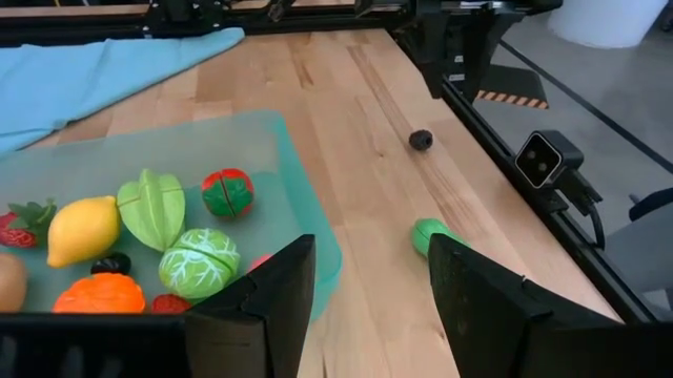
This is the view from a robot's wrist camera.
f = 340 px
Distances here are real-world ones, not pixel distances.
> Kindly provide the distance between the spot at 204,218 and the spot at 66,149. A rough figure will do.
12 centimetres
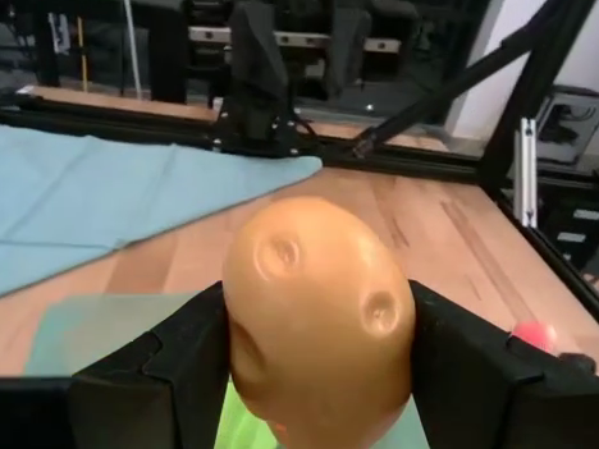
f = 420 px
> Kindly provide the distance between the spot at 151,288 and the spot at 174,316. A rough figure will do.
29 centimetres
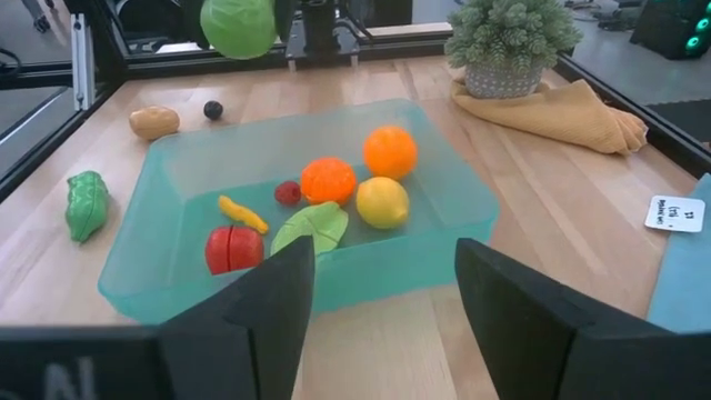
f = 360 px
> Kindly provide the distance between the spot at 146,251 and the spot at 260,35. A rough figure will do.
17 centimetres
